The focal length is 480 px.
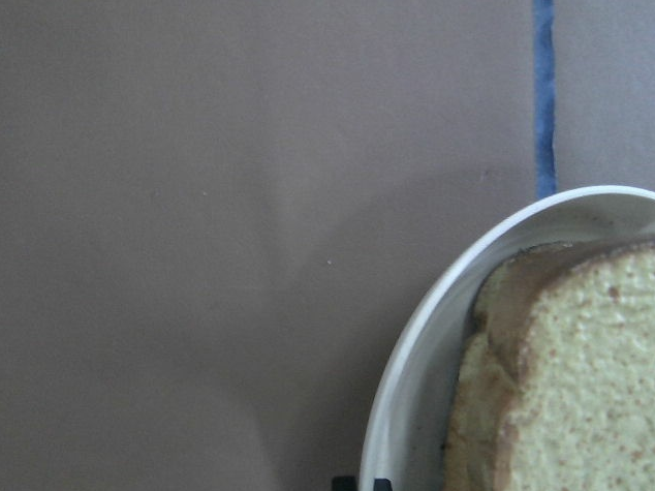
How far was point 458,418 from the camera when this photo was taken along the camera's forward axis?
0.513ft

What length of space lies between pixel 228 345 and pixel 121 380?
0.131 feet

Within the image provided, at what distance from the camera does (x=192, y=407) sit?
7.02 inches

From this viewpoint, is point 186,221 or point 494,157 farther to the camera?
point 494,157

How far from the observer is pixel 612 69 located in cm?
21.0

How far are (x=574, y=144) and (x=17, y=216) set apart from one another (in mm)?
220

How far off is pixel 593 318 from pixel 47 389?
18.0cm

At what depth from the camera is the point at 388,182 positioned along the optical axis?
0.626ft

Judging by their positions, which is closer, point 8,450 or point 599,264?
point 599,264

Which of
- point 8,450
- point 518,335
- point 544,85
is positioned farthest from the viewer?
point 544,85

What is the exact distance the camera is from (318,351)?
0.614 feet

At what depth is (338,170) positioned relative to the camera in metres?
0.187

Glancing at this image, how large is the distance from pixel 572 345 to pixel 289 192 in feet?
0.355

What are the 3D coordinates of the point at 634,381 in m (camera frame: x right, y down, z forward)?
(0.089, 0.040, 0.138)

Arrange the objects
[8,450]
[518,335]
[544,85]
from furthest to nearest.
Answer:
[544,85] → [8,450] → [518,335]

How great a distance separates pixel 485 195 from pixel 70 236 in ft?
0.522

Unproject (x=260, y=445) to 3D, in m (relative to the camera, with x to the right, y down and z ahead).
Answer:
(-0.025, 0.076, 0.184)

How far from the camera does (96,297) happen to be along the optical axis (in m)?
0.172

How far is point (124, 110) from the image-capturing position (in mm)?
173

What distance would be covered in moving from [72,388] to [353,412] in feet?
0.342

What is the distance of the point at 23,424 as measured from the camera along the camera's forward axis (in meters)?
0.168

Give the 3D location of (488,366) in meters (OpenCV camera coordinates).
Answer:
(0.049, 0.037, 0.148)

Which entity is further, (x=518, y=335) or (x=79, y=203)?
(x=79, y=203)
